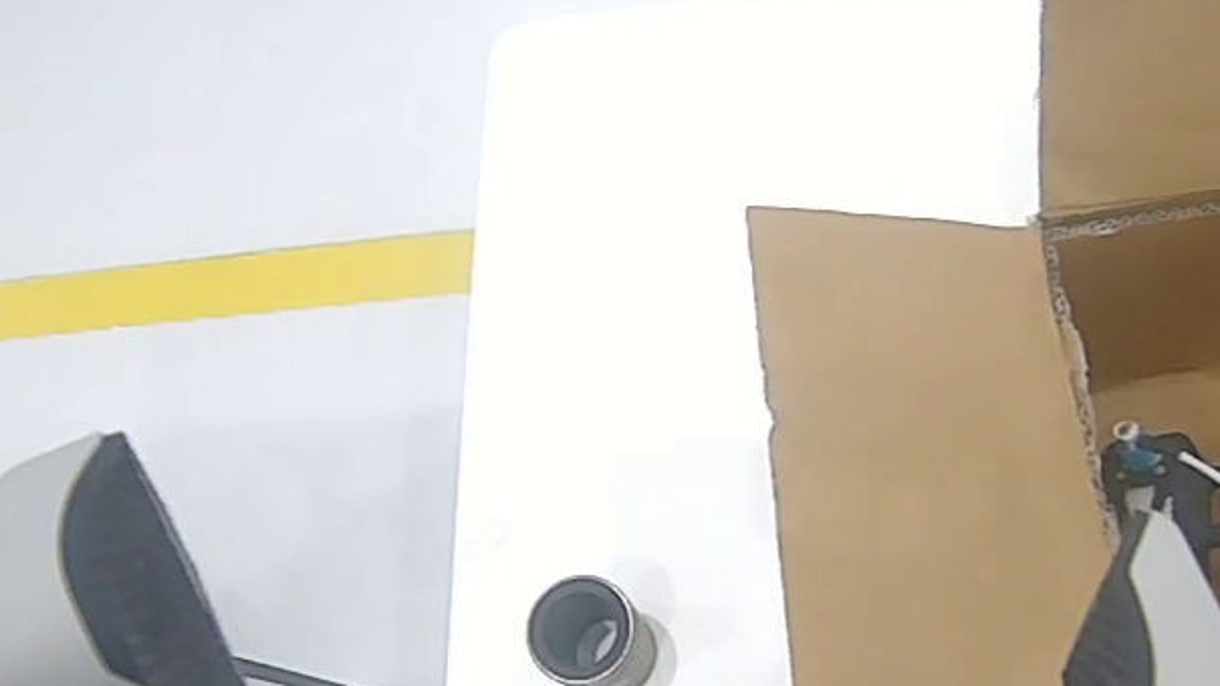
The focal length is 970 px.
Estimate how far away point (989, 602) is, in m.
0.321
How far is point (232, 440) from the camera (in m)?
1.267
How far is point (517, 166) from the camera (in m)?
0.620
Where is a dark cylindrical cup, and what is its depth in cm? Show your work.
Position in the image: (587, 634)
Edges: (557, 680), (631, 603)
Span in the image = √((631 − 557)² + (680 − 603)²) = 107 px
True span ≈ 4.8 cm
Depth = focal length × true span ÷ span in the image = 970 × 4.8 ÷ 107 = 43.5 cm
